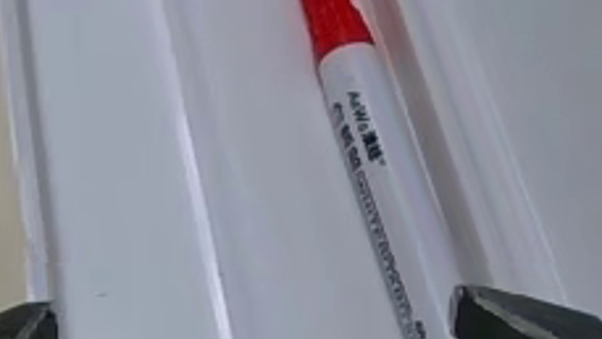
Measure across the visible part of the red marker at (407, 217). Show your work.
Actual size ≈ 1.4 cm
Endpoints: (369, 231), (434, 209)
Size in the image = √((434 - 369)² + (231 - 209)²) = 69 px
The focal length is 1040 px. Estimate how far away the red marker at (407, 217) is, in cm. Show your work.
Distance from the camera = focal length × actual size / size in the image = 1040 × 1.4 / 69 = 21.1 cm
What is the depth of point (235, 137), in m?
0.222
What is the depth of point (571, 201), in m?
0.199
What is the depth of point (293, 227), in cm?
21.4
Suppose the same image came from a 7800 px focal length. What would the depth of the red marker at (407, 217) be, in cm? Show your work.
Distance from the camera = focal length × actual size / size in the image = 7800 × 1.4 / 69 = 158.3 cm
